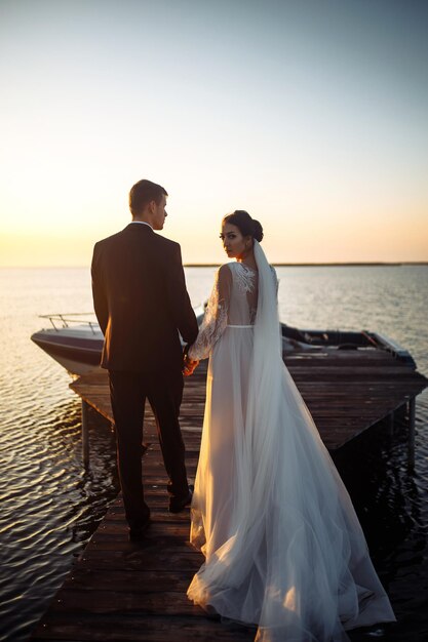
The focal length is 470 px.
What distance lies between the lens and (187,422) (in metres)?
7.94

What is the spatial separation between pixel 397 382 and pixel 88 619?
8402mm

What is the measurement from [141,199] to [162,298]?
0.82 m

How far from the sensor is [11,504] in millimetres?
8336

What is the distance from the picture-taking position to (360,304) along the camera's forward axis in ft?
199

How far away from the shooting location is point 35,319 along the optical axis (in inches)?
1727

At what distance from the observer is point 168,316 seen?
3.85 meters

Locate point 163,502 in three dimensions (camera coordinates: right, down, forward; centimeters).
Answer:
(-52, 188, 488)

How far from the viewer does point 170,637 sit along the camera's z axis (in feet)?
10.0

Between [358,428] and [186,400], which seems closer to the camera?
[358,428]

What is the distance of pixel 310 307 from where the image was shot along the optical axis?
59.4 m

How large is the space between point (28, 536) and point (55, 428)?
5.71 meters

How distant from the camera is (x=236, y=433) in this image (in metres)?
3.79

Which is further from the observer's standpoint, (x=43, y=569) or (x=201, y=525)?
(x=43, y=569)

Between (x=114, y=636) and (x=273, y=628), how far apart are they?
1.06 meters

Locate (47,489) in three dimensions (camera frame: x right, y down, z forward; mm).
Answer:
(-3201, 3251, 9047)

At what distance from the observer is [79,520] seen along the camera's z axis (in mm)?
7969

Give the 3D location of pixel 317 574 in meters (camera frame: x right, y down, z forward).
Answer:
(0.69, 1.70, 3.14)

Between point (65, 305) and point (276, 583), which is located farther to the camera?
point (65, 305)

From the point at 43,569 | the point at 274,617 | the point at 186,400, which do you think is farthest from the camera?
the point at 186,400

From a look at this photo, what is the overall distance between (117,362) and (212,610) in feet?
6.30

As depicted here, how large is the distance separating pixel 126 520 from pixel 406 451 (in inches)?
334

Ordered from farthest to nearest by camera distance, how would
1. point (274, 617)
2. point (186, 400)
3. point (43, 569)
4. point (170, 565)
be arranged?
1. point (186, 400)
2. point (43, 569)
3. point (170, 565)
4. point (274, 617)
